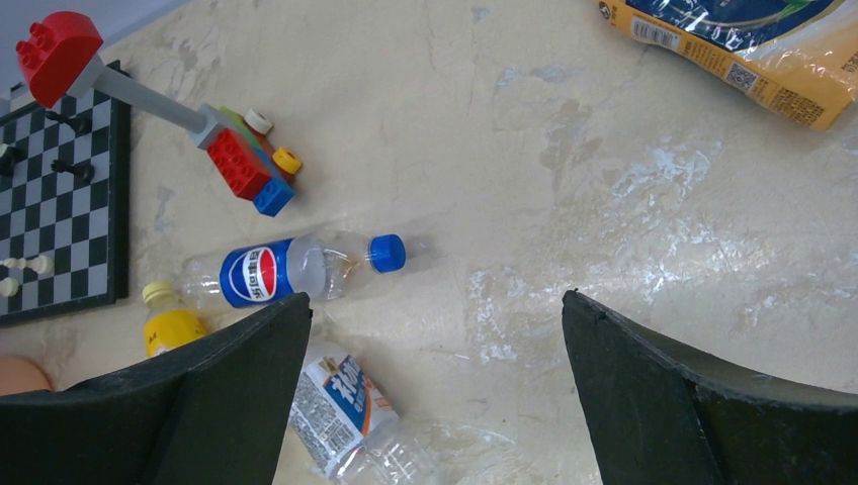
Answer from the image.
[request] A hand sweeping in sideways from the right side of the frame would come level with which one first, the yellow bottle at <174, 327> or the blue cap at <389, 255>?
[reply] The blue cap.
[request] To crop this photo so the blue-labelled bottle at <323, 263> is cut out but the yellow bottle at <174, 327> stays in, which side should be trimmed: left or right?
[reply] Right.
